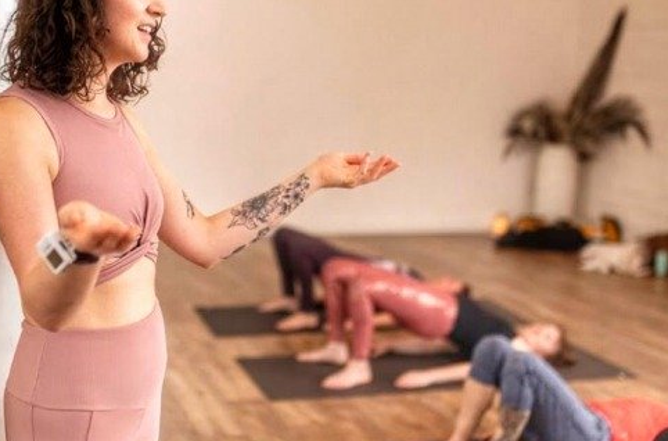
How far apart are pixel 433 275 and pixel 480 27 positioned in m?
2.04

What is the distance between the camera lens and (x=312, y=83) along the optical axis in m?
6.55

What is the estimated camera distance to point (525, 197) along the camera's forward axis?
7280 mm

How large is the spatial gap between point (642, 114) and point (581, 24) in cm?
94

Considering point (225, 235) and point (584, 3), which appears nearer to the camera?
point (225, 235)

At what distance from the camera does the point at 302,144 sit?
6.58m

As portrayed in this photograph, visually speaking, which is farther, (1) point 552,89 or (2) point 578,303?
(1) point 552,89

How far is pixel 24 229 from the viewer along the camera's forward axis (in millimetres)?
1076

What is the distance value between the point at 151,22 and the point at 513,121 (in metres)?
6.06

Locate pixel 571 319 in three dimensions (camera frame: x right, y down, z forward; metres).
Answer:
(1.09, 0.45, 4.86)

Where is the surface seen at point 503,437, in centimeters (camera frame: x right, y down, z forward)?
(46, 59, 291)

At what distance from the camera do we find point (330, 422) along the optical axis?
11.1 ft

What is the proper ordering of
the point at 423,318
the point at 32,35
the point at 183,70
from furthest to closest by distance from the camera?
the point at 183,70
the point at 423,318
the point at 32,35

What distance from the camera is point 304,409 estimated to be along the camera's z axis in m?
3.49

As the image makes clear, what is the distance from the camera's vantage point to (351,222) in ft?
22.3

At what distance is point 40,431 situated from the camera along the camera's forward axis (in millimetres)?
1226

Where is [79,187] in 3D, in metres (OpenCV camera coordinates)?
(-0.29, -0.04, 1.17)

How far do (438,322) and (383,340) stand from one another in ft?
1.82

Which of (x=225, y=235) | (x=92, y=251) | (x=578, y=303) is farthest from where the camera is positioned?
(x=578, y=303)

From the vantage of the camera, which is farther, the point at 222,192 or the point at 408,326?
the point at 222,192

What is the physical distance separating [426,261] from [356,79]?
4.37ft

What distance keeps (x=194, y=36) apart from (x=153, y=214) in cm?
510

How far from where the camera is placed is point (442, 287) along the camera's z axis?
4.01 m
